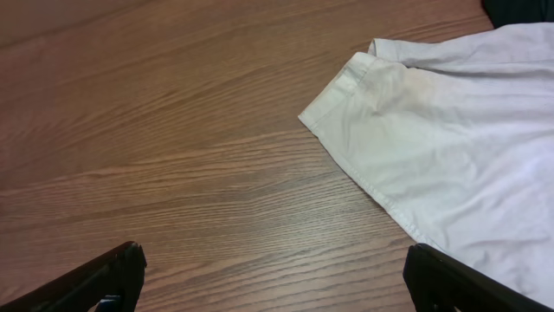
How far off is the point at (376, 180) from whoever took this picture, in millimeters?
338mm
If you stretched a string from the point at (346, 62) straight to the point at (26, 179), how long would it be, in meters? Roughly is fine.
0.57m
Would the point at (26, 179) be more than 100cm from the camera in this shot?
Nope
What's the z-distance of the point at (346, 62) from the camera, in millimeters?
379mm
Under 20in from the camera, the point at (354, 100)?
Yep
